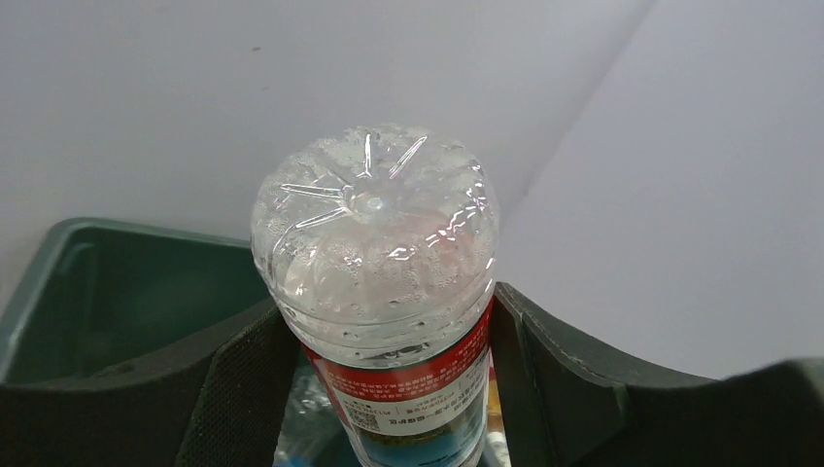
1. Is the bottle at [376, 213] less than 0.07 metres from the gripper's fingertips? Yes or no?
yes
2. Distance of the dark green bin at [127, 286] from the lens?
roughly 0.339 metres
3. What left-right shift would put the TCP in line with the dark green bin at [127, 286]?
0.226 metres left
